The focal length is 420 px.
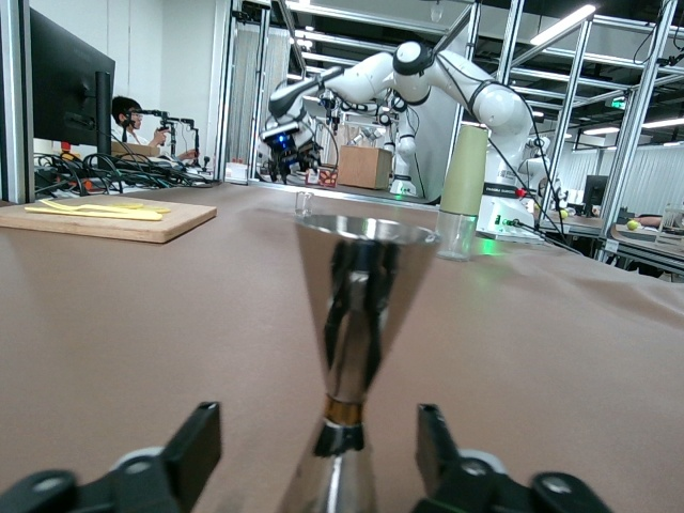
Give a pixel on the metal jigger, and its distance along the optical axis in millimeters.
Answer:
[358, 321], 116 millimeters

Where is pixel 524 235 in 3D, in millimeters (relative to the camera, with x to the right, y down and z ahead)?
(498, -70, 1150)

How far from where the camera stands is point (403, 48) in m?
1.002

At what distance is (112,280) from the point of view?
0.396 m

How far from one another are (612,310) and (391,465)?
0.475 metres

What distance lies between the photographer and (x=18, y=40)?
62.3 cm

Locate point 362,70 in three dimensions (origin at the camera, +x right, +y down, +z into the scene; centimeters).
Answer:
(4.3, -48.5, 104.6)

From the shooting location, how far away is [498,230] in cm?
115.8

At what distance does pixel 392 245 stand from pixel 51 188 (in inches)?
38.20

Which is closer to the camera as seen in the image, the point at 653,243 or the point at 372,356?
the point at 372,356

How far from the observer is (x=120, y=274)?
1.370 feet

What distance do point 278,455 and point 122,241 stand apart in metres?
0.475

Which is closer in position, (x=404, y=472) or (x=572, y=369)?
(x=404, y=472)

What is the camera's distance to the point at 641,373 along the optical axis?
341mm

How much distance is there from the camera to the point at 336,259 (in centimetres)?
11.4

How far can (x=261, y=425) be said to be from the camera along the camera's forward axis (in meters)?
0.209

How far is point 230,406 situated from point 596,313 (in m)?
0.475
